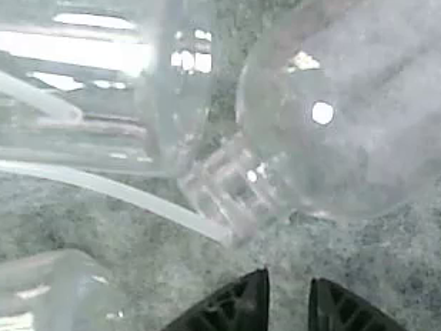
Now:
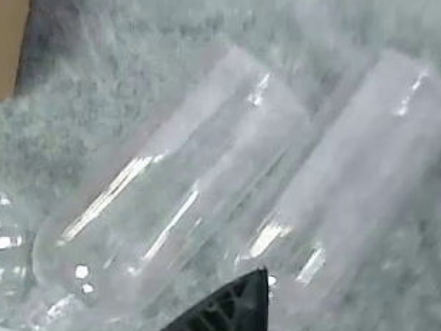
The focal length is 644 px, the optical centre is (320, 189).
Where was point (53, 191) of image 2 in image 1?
[261, 25]
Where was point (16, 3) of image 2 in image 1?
out of view
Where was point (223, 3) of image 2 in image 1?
out of view
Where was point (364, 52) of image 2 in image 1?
out of view
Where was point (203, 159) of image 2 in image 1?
out of view
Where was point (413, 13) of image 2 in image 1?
out of view
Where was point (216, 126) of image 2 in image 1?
out of view
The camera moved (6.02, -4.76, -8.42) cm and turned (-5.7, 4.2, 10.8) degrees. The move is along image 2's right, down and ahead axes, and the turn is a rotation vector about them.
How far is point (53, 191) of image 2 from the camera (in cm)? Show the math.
Same point in image 1: (261, 25)
Lens distortion: small
Without the rotation = (261, 25) rotated by (5.7, -4.2, -10.8) degrees = (173, -28)
Shift in y = -28 - 191 = -219 px
Pixels from centre = -28 - 189 = -217 px
Depth = (focal length * move down - pixels from centre * move ahead) / shift = (644 * (-4.76) - (-217) * (-8.42)) / (-219) = (-3065.44 - 1827.14) / (-219) = -4892.58 / (-219) = 22.3 cm
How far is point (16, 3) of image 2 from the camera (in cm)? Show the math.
Same point in image 1: out of view, so can't triangulate
Depth by eye ~ 20.9 cm
